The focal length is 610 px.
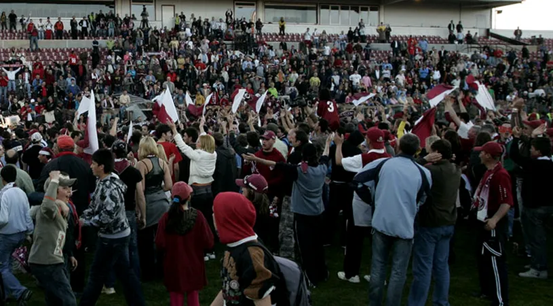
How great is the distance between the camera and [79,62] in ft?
87.9

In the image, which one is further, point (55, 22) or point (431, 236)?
point (55, 22)

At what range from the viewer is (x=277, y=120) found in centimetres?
1778

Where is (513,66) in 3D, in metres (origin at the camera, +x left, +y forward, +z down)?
(-13.53, 34.88, -4.94)

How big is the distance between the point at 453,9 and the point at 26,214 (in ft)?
144

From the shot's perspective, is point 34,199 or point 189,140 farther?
point 189,140

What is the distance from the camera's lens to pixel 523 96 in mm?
28234

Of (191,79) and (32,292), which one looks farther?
(191,79)

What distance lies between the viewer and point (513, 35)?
4456cm

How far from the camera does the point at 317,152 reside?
23.6 feet

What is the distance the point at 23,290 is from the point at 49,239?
4.35ft

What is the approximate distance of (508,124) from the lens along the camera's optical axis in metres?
10.5

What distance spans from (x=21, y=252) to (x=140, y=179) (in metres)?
2.51

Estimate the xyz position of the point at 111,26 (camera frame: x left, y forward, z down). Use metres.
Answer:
(8.51, 31.50, -6.53)

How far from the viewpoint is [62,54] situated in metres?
30.2

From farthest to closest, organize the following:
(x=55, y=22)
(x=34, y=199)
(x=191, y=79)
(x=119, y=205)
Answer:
(x=55, y=22) > (x=191, y=79) > (x=34, y=199) > (x=119, y=205)

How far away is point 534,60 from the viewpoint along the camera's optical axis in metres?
37.3

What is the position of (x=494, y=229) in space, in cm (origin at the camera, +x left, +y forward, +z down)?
(-238, 667, 83)

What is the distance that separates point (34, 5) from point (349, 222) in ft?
113

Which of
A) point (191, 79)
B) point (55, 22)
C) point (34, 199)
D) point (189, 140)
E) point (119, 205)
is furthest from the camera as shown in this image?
point (55, 22)

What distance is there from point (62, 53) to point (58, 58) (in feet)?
1.83

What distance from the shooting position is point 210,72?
2798cm

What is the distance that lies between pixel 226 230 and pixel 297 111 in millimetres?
14686
